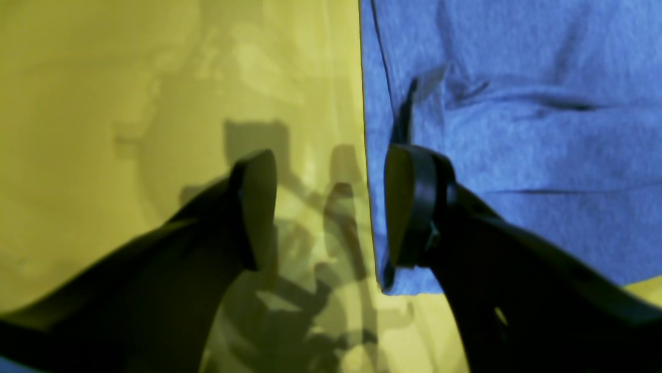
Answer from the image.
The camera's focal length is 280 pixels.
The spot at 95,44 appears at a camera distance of 7 inches.
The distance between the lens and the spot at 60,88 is 7 inches.
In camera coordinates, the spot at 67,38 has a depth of 7 inches.
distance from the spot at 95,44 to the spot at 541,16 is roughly 12 inches
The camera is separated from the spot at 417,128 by 7 inches.
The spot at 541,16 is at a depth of 8 inches.
